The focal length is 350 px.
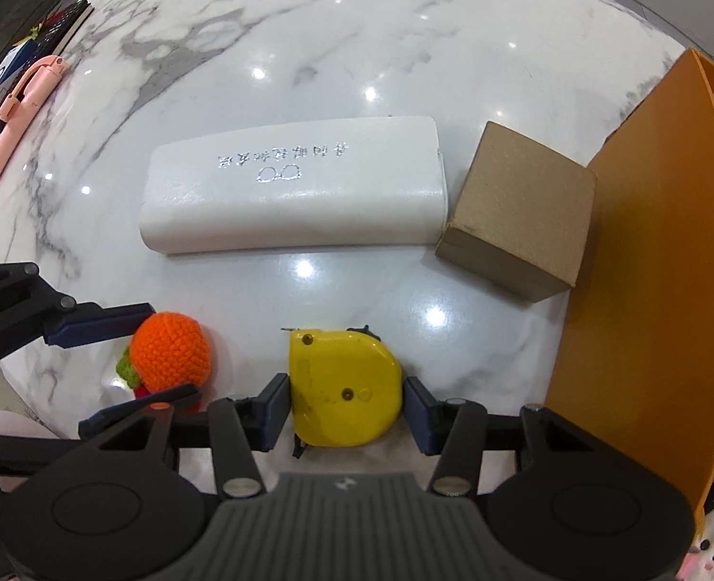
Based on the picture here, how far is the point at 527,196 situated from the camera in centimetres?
12.9

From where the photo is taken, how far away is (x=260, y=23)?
0.710 feet

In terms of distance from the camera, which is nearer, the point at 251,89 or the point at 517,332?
the point at 517,332

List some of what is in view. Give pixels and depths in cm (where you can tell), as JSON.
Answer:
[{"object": "yellow tape measure", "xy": [345, 388], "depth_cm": 12.5}, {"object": "brown cardboard box", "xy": [522, 225], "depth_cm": 12.7}, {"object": "long white case", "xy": [292, 196], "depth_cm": 15.2}, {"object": "pink stick", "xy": [15, 120]}, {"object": "orange open box", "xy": [641, 287], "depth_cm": 10.0}]

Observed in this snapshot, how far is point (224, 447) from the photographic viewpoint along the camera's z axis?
6.7cm

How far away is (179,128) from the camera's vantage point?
20.3 cm

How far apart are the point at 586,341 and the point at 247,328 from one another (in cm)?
16.4

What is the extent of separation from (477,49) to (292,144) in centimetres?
15.8

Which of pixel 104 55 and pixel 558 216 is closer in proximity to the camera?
pixel 558 216

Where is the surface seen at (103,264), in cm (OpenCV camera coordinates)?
(-16.6, -1.8, 19.1)

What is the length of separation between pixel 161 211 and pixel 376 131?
0.370 feet

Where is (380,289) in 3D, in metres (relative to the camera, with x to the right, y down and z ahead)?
(0.011, 0.000, 0.177)

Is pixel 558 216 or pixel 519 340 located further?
pixel 519 340

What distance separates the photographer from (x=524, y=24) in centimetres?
20.1

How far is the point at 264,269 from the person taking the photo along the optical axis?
18.2 cm

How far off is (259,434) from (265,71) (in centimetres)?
22.5

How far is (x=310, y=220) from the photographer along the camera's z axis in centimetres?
15.2

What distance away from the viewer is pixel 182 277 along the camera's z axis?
0.185 meters
